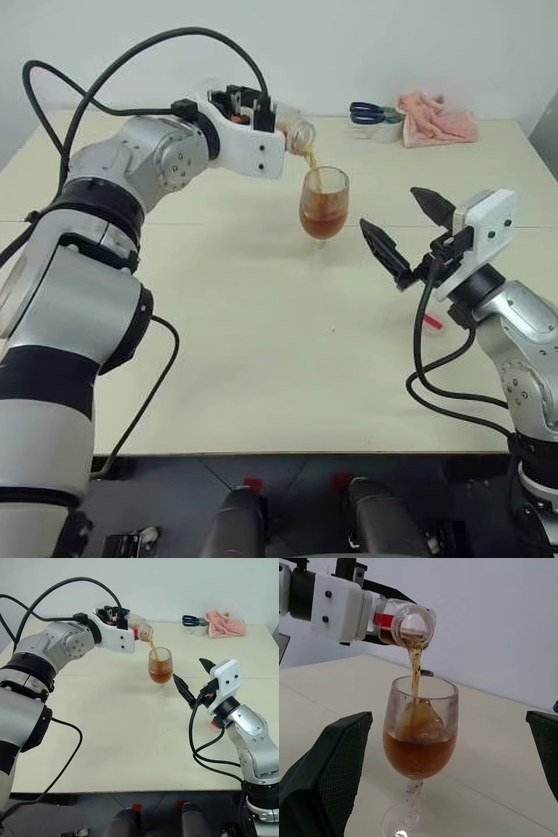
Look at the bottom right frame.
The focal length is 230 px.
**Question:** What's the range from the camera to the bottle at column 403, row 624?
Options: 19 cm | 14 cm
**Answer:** 19 cm

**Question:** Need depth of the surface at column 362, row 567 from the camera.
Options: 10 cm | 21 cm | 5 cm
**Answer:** 21 cm

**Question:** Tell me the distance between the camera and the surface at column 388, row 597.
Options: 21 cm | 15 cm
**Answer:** 21 cm

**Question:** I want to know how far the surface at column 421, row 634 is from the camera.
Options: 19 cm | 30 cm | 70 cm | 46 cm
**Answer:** 19 cm

